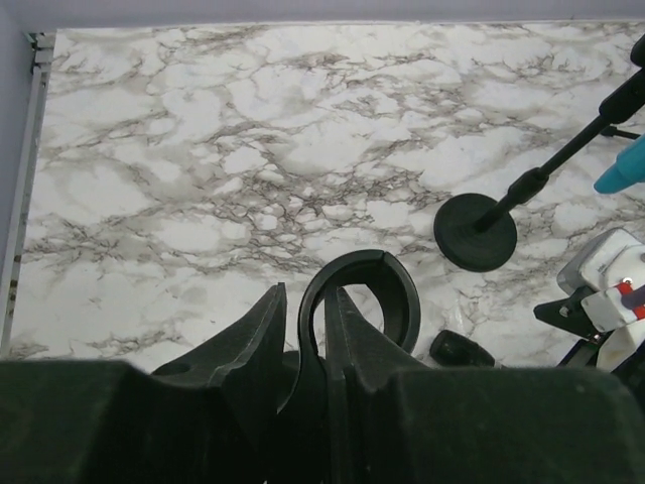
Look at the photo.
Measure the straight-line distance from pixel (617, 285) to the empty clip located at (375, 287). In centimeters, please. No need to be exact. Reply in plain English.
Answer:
The distance is about 12 centimetres.
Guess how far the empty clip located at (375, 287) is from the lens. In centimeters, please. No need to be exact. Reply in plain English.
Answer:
Its depth is about 16 centimetres.
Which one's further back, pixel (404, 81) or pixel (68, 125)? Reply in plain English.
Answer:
Pixel (404, 81).
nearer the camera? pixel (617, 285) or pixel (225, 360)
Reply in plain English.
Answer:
Pixel (225, 360), by the look of it.
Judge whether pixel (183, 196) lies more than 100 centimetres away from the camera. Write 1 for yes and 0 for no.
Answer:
0
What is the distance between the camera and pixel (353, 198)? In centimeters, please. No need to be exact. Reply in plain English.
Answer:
Maybe 53 centimetres.
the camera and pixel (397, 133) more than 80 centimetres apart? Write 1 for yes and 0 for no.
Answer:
0
